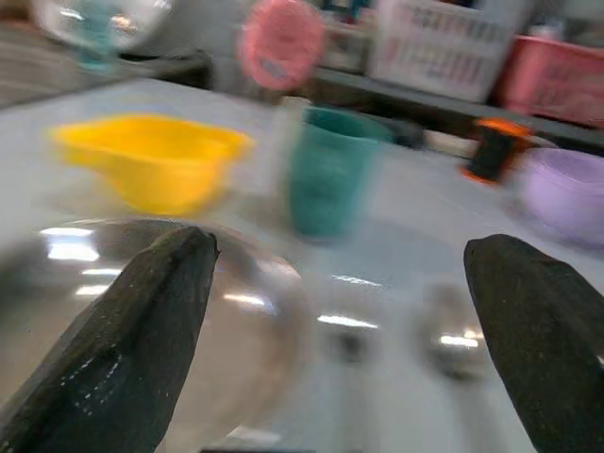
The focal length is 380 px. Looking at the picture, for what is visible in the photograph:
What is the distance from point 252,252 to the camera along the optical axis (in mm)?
241

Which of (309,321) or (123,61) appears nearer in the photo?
(309,321)

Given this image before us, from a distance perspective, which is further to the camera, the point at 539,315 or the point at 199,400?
the point at 199,400

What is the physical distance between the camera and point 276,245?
0.31m

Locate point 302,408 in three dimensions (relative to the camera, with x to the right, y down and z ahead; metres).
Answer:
(0.000, 0.089, 0.184)

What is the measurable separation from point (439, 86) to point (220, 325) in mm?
659

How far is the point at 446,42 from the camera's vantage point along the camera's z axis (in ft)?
2.20

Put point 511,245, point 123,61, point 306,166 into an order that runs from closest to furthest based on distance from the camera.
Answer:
point 511,245 → point 306,166 → point 123,61

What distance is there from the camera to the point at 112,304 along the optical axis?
6.3cm

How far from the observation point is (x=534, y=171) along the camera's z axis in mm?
460

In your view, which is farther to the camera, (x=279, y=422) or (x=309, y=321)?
(x=309, y=321)

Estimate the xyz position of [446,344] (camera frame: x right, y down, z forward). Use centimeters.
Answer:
(8.9, 7.5, 23.5)

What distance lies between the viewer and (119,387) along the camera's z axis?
0.184ft

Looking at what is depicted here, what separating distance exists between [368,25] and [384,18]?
10.9 cm

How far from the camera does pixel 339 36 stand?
72.3cm

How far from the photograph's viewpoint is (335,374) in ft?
0.68

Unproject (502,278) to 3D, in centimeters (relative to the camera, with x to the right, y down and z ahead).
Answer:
(4.4, 1.2, 8.3)

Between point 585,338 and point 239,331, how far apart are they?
0.18 meters

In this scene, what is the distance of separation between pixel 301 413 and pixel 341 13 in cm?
88.4

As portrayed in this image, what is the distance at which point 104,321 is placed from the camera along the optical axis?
6.0cm

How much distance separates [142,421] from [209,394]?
0.13m

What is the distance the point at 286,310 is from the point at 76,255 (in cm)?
12.4

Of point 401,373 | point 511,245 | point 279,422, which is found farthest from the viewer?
point 401,373
